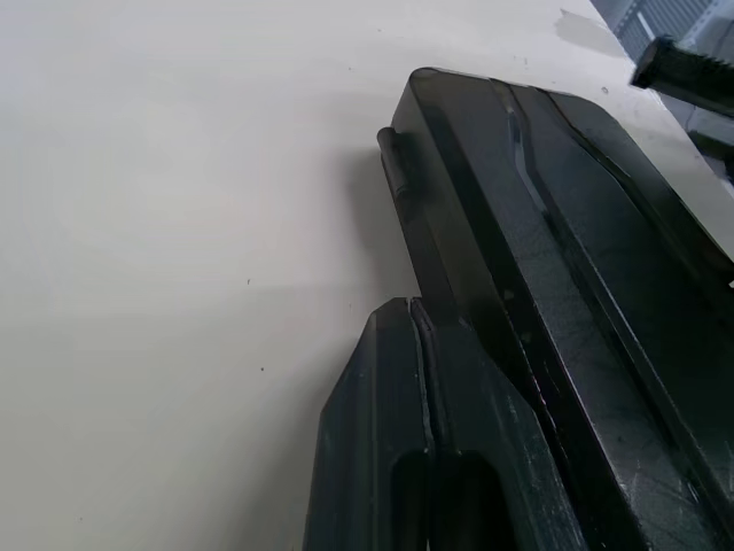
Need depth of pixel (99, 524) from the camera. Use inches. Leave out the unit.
2.8
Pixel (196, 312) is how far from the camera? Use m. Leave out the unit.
0.094
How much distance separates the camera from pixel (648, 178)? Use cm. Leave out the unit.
12.9
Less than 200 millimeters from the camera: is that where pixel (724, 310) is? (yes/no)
Yes
